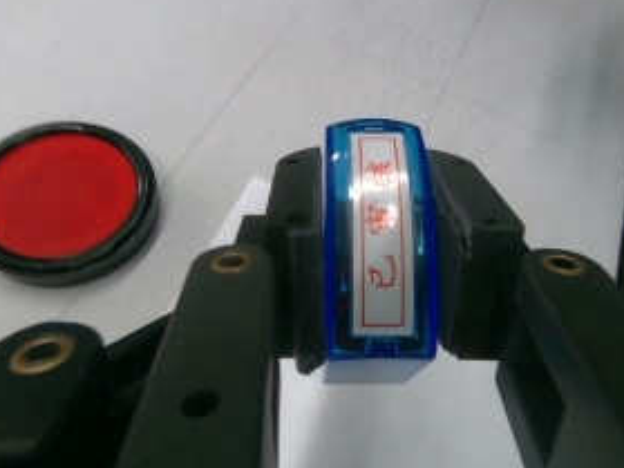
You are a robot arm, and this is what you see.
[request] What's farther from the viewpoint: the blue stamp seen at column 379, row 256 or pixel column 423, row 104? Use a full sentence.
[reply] Between pixel column 423, row 104 and the blue stamp seen at column 379, row 256, the one that lies farther from the camera is pixel column 423, row 104.
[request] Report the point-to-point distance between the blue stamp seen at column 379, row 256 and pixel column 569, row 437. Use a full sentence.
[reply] The blue stamp seen at column 379, row 256 and pixel column 569, row 437 sit about 38 mm from each other.
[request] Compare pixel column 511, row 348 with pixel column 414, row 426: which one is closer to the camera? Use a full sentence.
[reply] Between pixel column 511, row 348 and pixel column 414, row 426, the one closer to the camera is pixel column 511, row 348.
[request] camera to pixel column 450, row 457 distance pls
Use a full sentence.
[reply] The camera sees pixel column 450, row 457 at a depth of 170 mm.
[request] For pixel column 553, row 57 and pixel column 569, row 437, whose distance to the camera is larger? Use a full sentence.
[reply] When pixel column 553, row 57 and pixel column 569, row 437 are compared by camera distance, the farther is pixel column 553, row 57.
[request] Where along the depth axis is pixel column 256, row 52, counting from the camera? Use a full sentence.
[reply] Along the camera's viewing axis, pixel column 256, row 52 is 252 mm out.
